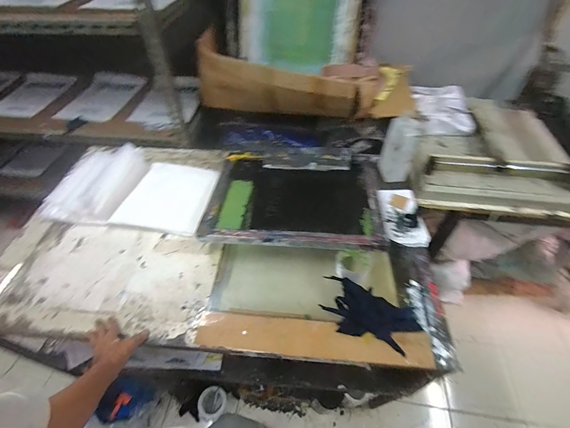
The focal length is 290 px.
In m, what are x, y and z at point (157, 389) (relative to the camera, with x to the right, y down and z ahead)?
(-0.522, 0.718, 1.166)

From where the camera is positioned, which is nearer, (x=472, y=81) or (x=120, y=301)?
(x=120, y=301)

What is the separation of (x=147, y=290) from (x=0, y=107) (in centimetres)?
116.3

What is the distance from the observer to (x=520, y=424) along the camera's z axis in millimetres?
1118

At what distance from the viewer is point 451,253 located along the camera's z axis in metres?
1.214

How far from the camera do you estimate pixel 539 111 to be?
43.17 inches

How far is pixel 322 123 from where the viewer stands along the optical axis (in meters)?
1.224

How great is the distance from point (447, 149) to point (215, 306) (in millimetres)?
975

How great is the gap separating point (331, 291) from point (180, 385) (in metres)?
0.914

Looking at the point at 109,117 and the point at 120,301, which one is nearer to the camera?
the point at 120,301

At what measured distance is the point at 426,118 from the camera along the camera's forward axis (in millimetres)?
1078

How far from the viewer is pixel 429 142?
107.9 cm

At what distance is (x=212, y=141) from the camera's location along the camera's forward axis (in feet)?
4.046

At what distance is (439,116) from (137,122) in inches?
47.67

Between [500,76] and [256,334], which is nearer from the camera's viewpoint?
[256,334]

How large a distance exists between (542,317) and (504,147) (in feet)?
3.386

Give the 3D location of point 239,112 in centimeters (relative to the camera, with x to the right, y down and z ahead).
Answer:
(-19.4, -43.5, 122.9)

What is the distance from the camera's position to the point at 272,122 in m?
1.290

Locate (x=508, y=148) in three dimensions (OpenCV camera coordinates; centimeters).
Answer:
(79.5, -23.4, 101.5)

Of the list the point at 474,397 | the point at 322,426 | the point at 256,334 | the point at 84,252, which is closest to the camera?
the point at 256,334

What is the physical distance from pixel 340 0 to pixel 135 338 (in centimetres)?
109.4

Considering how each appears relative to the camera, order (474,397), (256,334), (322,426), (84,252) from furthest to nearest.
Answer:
1. (474,397)
2. (322,426)
3. (84,252)
4. (256,334)

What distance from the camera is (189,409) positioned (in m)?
1.204
